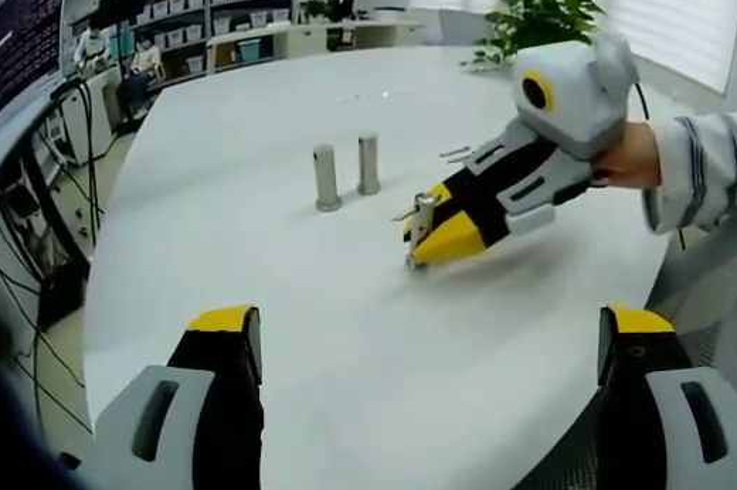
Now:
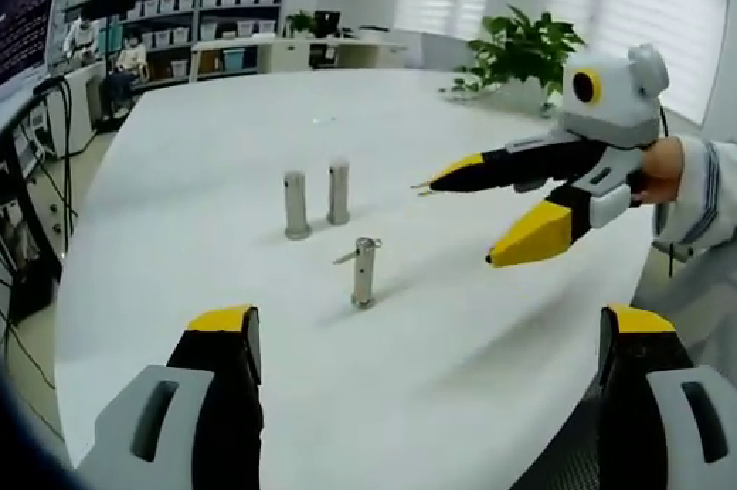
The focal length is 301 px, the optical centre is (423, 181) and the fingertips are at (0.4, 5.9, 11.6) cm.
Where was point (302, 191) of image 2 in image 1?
[331, 164]
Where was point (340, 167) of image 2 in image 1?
[369, 138]
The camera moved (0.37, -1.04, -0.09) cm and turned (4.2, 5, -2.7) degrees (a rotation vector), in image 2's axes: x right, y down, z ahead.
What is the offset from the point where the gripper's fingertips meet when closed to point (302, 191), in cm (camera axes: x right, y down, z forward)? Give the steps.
In image 1: (331, 164)
Lens distortion: too large to triangulate
Depth ≈ 25.8 cm
Right of the camera ≈ -11.1 cm
Down from the camera ≈ 0.9 cm
Offset = (right, down, depth) - fingertips = (-11.1, 0.9, 25.8) - (0.4, 5.9, 11.6) = (-11.5, -5.0, 14.2) cm
Between the fingers? no
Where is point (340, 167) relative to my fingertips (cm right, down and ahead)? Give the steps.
In image 1: (369, 138)
Lens distortion: too large to triangulate
Depth ≈ 28.0 cm
Right of the camera ≈ -7.9 cm
Down from the camera ≈ -1.3 cm
Offset = (right, down, depth) - fingertips = (-7.9, -1.3, 28.0) - (0.4, 5.9, 11.6) = (-8.3, -7.2, 16.4) cm
Between the fingers? no
